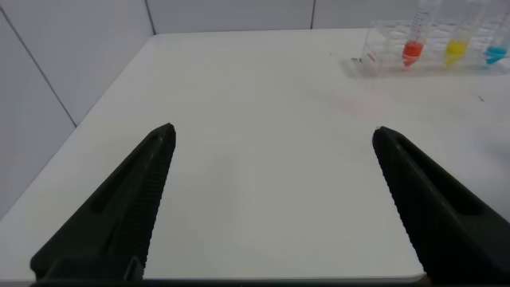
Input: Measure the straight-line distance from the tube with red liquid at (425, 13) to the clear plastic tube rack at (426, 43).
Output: Around 53 mm, point to point.
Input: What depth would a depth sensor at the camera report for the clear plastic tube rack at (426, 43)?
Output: I'd say 450 mm.
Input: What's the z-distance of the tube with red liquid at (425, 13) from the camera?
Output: Depth: 419 mm.
